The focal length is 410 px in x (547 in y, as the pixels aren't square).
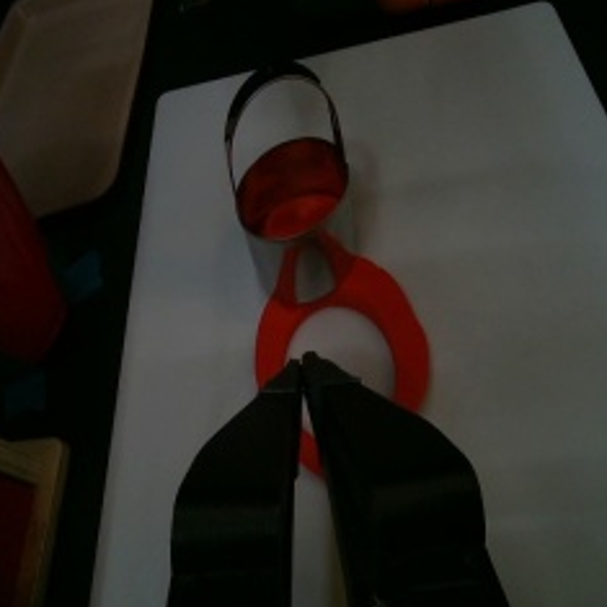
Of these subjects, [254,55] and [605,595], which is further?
[254,55]

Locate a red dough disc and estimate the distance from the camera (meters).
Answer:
(411,349), 0.180 meters

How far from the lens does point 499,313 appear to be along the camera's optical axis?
0.609 feet

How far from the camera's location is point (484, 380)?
0.176m

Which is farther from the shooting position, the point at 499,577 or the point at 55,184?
the point at 55,184

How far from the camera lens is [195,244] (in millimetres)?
234

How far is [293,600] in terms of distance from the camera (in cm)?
15.5

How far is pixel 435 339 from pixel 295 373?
0.085 meters

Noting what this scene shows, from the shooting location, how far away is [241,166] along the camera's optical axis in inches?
6.87

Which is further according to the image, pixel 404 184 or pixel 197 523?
pixel 404 184

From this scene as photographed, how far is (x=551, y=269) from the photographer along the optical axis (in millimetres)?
190

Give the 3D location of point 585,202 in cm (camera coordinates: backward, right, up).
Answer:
(-20.0, 13.8, 3.7)

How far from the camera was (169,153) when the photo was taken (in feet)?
0.880

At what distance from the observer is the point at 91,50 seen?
0.339m

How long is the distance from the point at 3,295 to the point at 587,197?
0.291 meters

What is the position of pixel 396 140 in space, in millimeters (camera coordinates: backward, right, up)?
(-236, 54, 71)

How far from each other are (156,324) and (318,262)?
0.096 m

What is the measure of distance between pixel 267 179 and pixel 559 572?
160 mm
